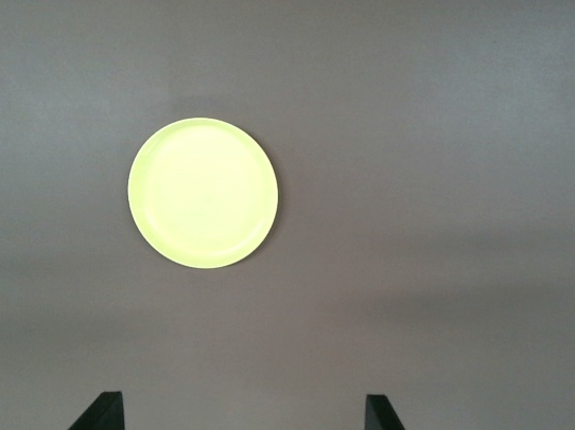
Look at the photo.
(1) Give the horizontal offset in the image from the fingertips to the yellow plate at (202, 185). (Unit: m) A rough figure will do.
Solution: left 0.08
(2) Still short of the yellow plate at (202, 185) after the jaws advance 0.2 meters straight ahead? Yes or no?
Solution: yes
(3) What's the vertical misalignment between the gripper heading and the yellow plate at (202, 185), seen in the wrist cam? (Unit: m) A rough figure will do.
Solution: up 0.11
